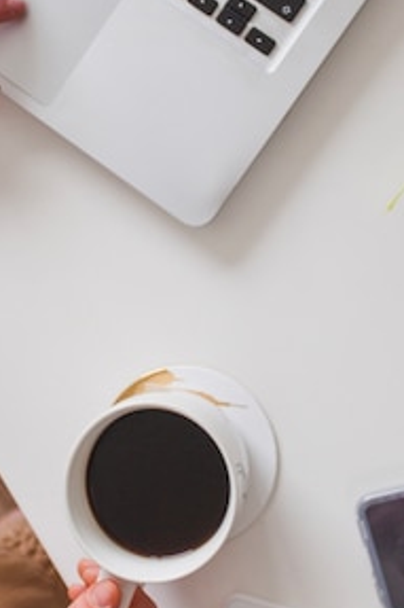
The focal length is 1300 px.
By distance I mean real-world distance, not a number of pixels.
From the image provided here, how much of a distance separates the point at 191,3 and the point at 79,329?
21 centimetres

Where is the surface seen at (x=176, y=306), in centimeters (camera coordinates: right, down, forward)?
(-2, 0, 80)

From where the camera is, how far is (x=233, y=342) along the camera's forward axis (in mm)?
793

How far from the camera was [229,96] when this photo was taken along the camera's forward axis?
76cm

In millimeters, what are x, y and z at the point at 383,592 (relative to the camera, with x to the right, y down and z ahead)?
(108, 170, 795)

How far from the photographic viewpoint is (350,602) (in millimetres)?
804

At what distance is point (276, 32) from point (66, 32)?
0.41 ft

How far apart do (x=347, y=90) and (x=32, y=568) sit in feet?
1.57

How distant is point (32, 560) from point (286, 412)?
0.35 metres

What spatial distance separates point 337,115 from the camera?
2.57 ft

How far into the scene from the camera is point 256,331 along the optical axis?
2.60 feet

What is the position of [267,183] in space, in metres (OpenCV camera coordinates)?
(0.04, -0.07, 0.79)

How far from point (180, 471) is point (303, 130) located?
217 millimetres

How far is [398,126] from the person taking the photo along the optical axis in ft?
2.57

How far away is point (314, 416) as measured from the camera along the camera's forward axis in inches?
31.2

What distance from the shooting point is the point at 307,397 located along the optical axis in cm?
79

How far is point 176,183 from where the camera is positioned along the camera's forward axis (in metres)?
0.77

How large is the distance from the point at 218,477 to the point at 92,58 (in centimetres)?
26
